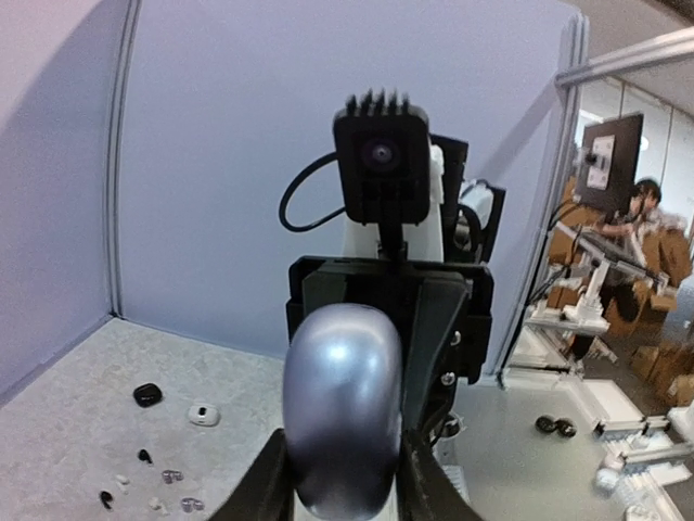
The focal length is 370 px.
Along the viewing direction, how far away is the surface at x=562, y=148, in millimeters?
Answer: Approximately 688mm
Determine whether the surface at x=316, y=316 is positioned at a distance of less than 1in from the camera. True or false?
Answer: False
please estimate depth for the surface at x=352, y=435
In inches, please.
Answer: Approximately 2.9in
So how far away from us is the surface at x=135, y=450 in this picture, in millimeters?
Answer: Approximately 467mm
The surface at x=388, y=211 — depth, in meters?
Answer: Approximately 0.156m
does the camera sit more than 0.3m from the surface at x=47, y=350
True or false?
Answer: True
